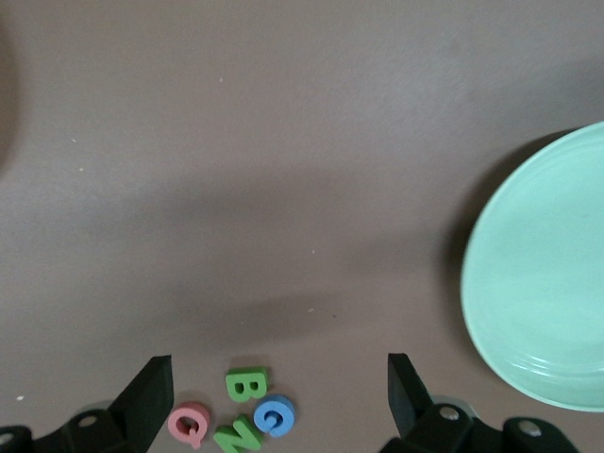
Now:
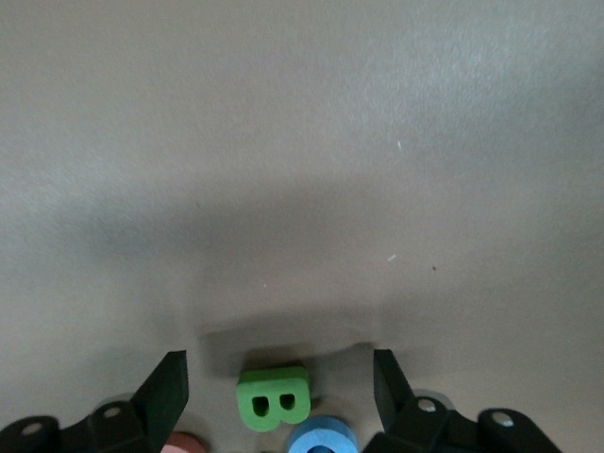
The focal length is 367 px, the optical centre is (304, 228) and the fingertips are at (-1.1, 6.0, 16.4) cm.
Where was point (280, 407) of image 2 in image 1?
[250, 388]
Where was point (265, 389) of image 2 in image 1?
[241, 378]
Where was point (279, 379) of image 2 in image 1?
[249, 373]
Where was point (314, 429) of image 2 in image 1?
[269, 401]
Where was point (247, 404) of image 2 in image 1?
[232, 386]
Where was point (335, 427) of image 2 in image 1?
[281, 401]
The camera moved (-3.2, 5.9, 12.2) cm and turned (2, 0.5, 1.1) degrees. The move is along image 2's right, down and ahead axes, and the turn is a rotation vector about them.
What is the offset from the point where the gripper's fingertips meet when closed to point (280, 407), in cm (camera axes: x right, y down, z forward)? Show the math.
Match in image 1: (250, 388)
Lens distortion: small
Without the rotation = (250, 388) rotated by (-2, -0.5, -1.1) degrees = (249, 405)
Disparity in x = 249 - 280 = -31 px
Pixels from centre = 249 - 304 = -55 px
Depth = (focal length * move right - pixels from centre * move ahead) / disparity = (367 * (-3.2) - (-55) * 12.2) / (-31) = (-1174.4 - (-671)) / (-31) = -503.4 / (-31) = 16.2 cm
Right of the camera = (x - centre x) * depth / focal length = (280 - 304) * 16.2 / 367 = -1.1 cm
Down from the camera = (y - centre y) * depth / focal length = (407 - 228) * 16.2 / 367 = 7.9 cm
Offset = (right, down, depth) - fingertips = (-1.1, 7.9, 16.2) - (-1.1, 6.0, 16.4) = (0.0, 1.9, -0.2) cm
Between the fingers? no
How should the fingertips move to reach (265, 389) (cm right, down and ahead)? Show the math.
Match in image 1: (241, 378)
Lens distortion: small
Without the rotation = (241, 378) rotated by (-2, -0.5, -1.1) degrees = (240, 395)
Disparity in x = 240 - 265 = -25 px
Pixels from centre = 240 - 304 = -64 px
Depth = (focal length * move right - pixels from centre * move ahead) / disparity = (367 * (-3.2) - (-64) * 12.2) / (-25) = (-1174.4 - (-780.8)) / (-25) = -393.6 / (-25) = 15.7 cm
Right of the camera = (x - centre x) * depth / focal length = (265 - 304) * 15.7 / 367 = -1.7 cm
Down from the camera = (y - centre y) * depth / focal length = (389 - 228) * 15.7 / 367 = 6.9 cm
Offset = (right, down, depth) - fingertips = (-1.7, 6.9, 15.7) - (-1.1, 6.0, 16.4) = (-0.6, 0.9, -0.7) cm
Between the fingers? yes
